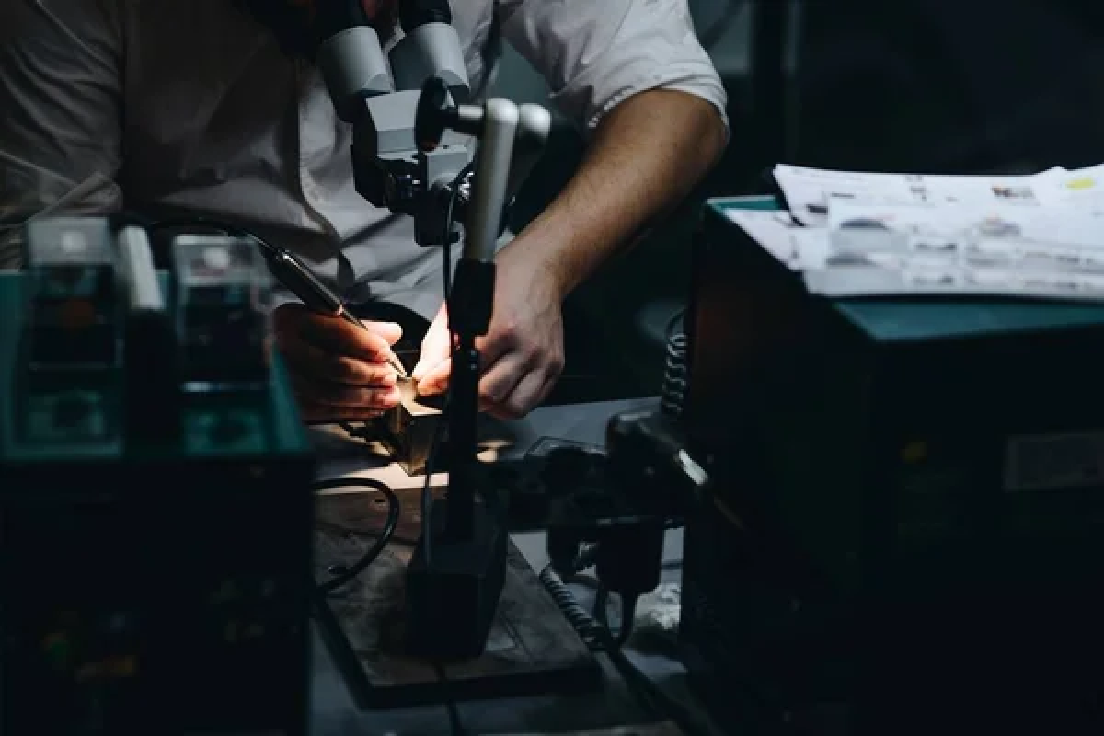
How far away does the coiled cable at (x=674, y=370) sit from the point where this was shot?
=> 2.21 metres
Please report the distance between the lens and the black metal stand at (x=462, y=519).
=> 1.97 metres
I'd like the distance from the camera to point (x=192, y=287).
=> 1.78 metres
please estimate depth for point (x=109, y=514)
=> 1.74 metres
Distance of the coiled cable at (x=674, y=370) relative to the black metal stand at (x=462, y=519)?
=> 0.32 metres
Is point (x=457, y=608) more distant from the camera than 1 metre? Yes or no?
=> Yes
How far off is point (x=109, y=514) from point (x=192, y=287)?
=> 0.17 metres
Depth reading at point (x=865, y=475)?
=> 1.81 metres
